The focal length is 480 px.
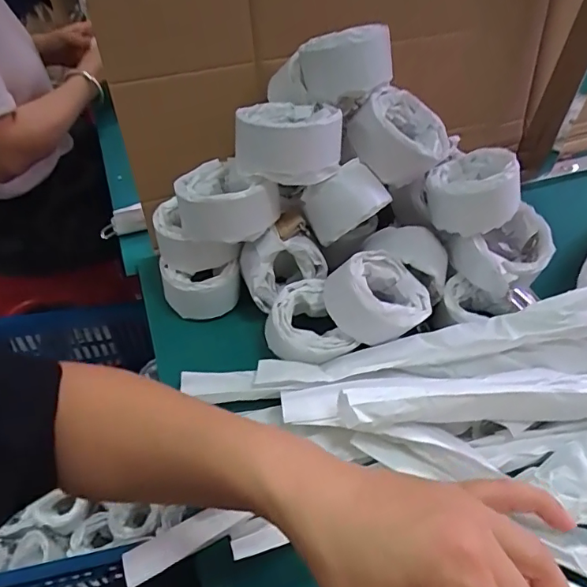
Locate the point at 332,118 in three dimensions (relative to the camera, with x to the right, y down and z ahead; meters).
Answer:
(0.035, -0.158, 0.439)

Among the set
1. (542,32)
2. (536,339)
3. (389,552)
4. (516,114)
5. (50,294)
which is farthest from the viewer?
(50,294)

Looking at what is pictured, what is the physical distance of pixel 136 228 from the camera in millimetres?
674

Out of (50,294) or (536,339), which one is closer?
(536,339)

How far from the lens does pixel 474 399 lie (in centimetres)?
38.1

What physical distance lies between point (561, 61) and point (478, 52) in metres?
0.113

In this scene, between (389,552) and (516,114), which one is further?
(516,114)

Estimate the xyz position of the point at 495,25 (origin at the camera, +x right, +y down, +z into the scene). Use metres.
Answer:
(0.268, -0.356, 0.643)

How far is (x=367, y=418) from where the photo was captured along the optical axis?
1.183 feet

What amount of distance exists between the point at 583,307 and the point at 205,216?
36.2 cm

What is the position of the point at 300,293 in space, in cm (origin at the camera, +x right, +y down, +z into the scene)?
(0.8, 0.0, 48.9)

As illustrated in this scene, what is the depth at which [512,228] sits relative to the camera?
0.551 m

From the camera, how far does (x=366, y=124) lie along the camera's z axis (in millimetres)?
475

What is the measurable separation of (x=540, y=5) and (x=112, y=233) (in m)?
0.646

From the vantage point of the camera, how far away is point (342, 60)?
448mm

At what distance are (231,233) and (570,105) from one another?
20.72 inches

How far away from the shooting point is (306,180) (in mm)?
449

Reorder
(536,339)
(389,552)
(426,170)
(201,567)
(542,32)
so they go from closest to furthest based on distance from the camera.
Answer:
(389,552) < (201,567) < (536,339) < (426,170) < (542,32)

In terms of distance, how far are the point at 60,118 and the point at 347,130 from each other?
53.3cm

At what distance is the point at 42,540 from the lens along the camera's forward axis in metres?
0.959

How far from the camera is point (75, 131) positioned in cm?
97.3

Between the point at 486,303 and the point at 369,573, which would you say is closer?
the point at 369,573

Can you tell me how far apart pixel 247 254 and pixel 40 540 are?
0.827 meters
